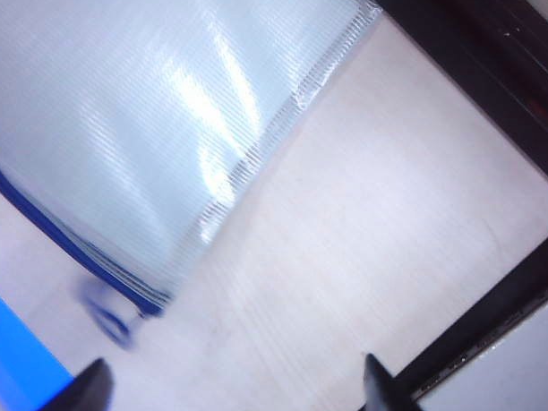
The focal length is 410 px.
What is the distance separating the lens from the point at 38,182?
0.289m

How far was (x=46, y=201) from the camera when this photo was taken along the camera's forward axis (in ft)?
0.946

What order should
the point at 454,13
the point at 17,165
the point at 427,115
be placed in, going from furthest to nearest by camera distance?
the point at 17,165
the point at 427,115
the point at 454,13

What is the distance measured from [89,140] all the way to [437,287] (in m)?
0.252

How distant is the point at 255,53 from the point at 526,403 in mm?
264

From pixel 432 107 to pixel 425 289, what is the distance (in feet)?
0.380

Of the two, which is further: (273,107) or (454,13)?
(273,107)

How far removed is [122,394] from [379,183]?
0.225m

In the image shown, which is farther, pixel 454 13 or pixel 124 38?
pixel 124 38

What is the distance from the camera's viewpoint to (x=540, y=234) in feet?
0.820

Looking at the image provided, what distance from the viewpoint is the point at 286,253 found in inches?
10.59

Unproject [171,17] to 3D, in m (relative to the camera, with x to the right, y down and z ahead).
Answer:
(-0.069, -0.126, 0.275)

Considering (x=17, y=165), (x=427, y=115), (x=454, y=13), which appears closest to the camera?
(x=454, y=13)

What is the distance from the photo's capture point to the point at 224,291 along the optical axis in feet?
0.899

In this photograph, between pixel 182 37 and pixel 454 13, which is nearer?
pixel 454 13

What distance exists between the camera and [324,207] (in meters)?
0.266

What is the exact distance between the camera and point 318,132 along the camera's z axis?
0.265m

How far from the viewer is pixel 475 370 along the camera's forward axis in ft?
0.754

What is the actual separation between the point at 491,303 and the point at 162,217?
21.8 centimetres

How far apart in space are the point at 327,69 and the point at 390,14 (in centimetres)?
5.1

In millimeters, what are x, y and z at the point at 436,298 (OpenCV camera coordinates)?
(103, 59, 258)

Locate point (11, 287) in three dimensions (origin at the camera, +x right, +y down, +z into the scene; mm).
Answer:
(-186, 58, 292)

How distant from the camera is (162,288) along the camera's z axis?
0.916 feet
